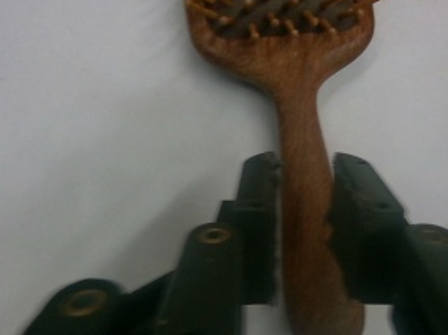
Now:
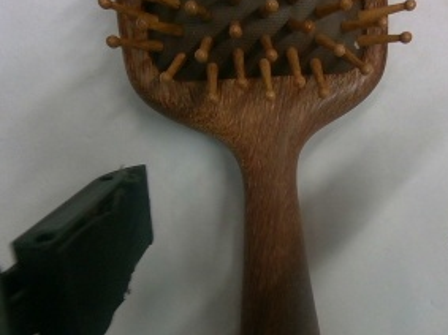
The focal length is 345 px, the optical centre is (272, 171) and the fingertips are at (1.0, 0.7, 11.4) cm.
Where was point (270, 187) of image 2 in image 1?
[298, 110]
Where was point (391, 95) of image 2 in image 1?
[384, 59]
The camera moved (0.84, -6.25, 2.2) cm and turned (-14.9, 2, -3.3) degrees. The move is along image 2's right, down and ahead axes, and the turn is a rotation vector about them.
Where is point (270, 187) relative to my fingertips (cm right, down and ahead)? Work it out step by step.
In image 1: (298, 110)
Lens distortion: small
With the camera's turn undone = (298, 110) rotated by (14.9, -2, 3.3) degrees = (294, 12)
Shift in y = 12 − 187 = -175 px
Pixels from centre = 12 − 171 = -159 px
Depth = (focal length × move down − pixels from centre × move ahead) / shift = (345 × (-6.25) − (-159) × 2.2) / (-175) = (-2156.25 − (-349.8)) / (-175) = -1806.45 / (-175) = 10.3 cm
Right of the camera = (x − centre x) × depth / focal length = (270 − 272) × 10.3 / 345 = -0.1 cm
Down from the camera = (y − centre y) × depth / focal length = (187 − 171) × 10.3 / 345 = 0.5 cm
From the fingertips = (right, down, depth) − fingertips = (-0.1, 0.5, 10.3) − (1.0, 0.7, 11.4) = (-1.1, -0.2, -1.1) cm
If I closed now, would that point be between the fingertips? yes
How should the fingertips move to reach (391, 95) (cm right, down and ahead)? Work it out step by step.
In image 1: (384, 59)
Lens distortion: small
With the camera's turn undone = (384, 59) rotated by (14.9, -2, 3.3) degrees = (394, -42)
Shift in y = -42 − 95 = -137 px
Pixels from centre = -42 − 171 = -213 px
Depth = (focal length × move down − pixels from centre × move ahead) / shift = (345 × (-6.25) − (-213) × 2.2) / (-137) = (-2156.25 − (-468.6)) / (-137) = -1687.65 / (-137) = 12.3 cm
Right of the camera = (x − centre x) × depth / focal length = (391 − 272) × 12.3 / 345 = 4.2 cm
Down from the camera = (y − centre y) × depth / focal length = (95 − 171) × 12.3 / 345 = -2.7 cm
From the fingertips = (right, down, depth) − fingertips = (4.2, -2.7, 12.3) − (1.0, 0.7, 11.4) = (3.2, -3.4, 0.9) cm
If I closed now, would that point be between the fingertips? no
